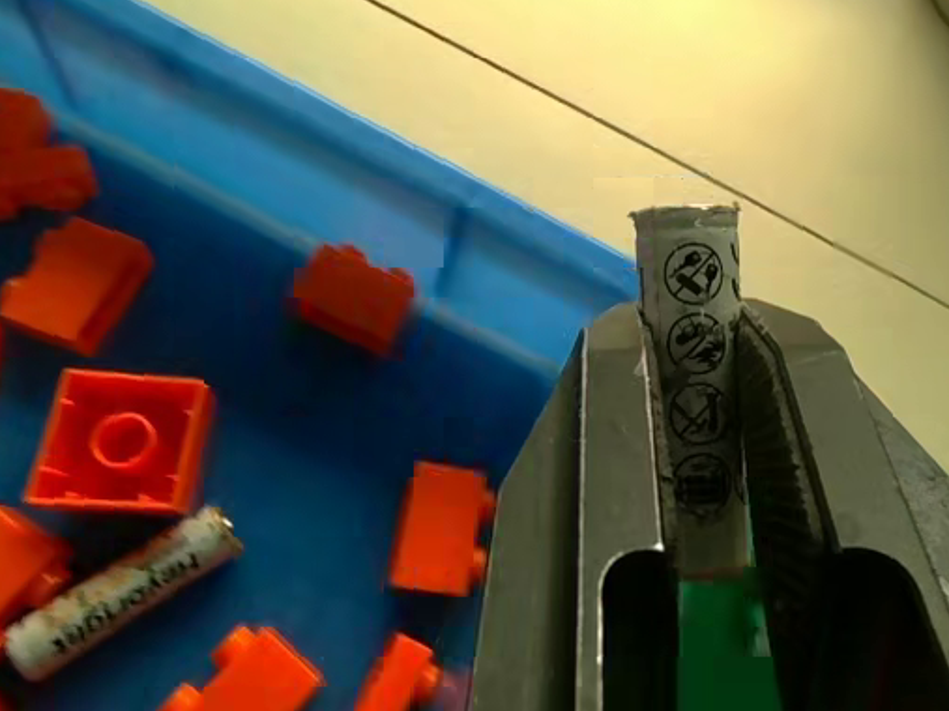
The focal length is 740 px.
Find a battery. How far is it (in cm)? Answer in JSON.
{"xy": [96, 609], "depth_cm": 15.9}
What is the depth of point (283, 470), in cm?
18.9
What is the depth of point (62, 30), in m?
0.188
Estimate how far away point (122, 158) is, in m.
0.211
